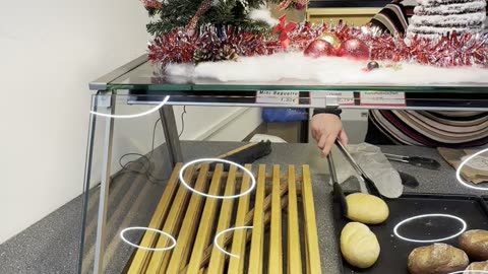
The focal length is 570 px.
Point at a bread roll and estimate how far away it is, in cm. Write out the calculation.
Location: (359, 245)
Endpoints: (348, 223), (369, 266)
Size in pixels = √((369 - 348)² + (266 - 223)²) = 48 px
Physical size ≈ 10.7 cm
Depth = focal length × physical size / size in pixels = 570 × 10.7 / 48 = 127.1 cm
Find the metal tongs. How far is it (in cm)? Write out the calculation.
Location: (337, 186)
Endpoints: (327, 154), (346, 216)
Size in pixels = √((346 - 327)² + (216 - 154)²) = 65 px
Physical size ≈ 17.0 cm
Depth = focal length × physical size / size in pixels = 570 × 17.0 / 65 = 149.1 cm
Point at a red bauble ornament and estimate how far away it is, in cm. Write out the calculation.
Location: (354, 49)
Endpoints: (339, 48), (368, 51)
Size in pixels = √((368 - 339)² + (51 - 48)²) = 29 px
Physical size ≈ 6.5 cm
Depth = focal length × physical size / size in pixels = 570 × 6.5 / 29 = 127.8 cm
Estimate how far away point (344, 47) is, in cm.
126.5
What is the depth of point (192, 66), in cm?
124.3
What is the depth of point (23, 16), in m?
1.420
